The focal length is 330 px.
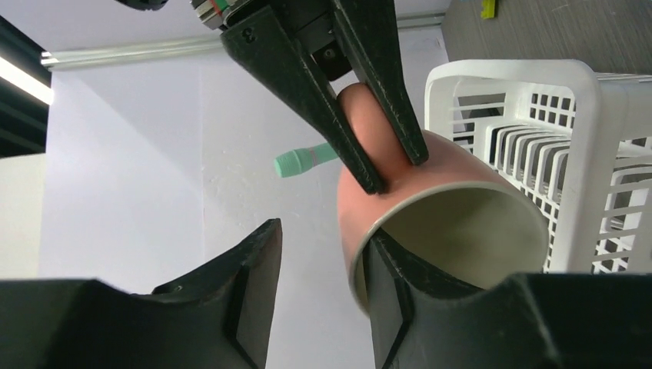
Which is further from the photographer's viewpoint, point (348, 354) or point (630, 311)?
point (348, 354)

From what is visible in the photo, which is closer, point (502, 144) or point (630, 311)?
point (630, 311)

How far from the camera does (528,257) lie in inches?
5.83

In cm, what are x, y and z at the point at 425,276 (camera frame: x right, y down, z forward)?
(2.5, 2.3, 8.3)

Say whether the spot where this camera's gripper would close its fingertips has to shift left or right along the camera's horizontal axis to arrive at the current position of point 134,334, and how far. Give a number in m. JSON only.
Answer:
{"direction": "left", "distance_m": 0.022}

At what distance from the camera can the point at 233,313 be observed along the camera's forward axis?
7.5cm

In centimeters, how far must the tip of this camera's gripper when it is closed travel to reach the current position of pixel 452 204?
7.0

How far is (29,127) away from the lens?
284.1cm

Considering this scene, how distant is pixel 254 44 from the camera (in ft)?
0.38

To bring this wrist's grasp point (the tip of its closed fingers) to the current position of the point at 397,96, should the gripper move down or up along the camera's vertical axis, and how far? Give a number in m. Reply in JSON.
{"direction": "up", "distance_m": 0.049}

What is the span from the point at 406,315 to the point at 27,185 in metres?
2.62

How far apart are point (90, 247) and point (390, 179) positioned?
0.78 meters

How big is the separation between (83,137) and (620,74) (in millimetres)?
933

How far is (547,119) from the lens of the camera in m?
0.43

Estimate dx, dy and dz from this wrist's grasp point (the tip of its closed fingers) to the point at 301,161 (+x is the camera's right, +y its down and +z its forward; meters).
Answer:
(-0.041, -0.062, 0.437)

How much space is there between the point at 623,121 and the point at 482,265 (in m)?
0.15

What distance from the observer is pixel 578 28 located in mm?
381

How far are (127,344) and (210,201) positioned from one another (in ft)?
2.30

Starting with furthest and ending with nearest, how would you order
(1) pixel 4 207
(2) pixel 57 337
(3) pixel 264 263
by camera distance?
(1) pixel 4 207, (3) pixel 264 263, (2) pixel 57 337

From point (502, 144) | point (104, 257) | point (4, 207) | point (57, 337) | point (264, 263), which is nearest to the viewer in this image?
point (57, 337)

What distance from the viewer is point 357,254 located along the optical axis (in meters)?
0.13

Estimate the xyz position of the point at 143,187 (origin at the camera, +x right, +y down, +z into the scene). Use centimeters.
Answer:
(-39.5, 0.5, 71.4)

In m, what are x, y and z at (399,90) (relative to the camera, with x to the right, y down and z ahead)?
(0.025, -0.033, 0.115)

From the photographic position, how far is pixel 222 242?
2.263 ft

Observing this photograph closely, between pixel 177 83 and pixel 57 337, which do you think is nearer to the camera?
pixel 57 337

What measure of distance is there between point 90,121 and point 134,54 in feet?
0.60

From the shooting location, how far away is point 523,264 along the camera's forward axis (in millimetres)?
151
